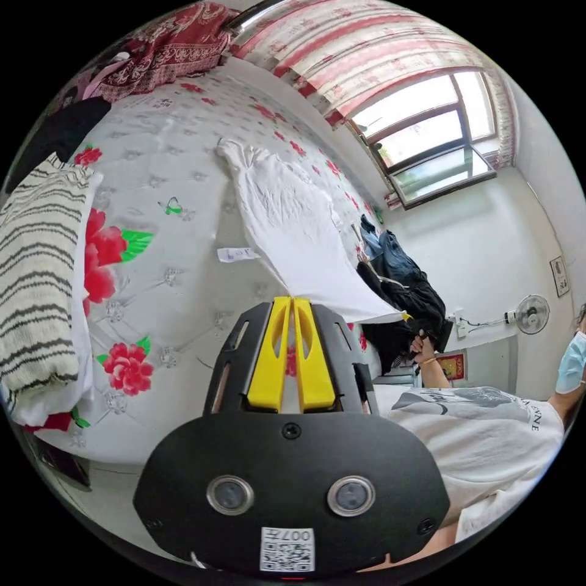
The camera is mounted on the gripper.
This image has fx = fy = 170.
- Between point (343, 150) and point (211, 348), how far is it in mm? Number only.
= 1962
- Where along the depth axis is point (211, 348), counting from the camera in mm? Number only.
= 256
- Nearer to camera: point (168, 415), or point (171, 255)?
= point (168, 415)
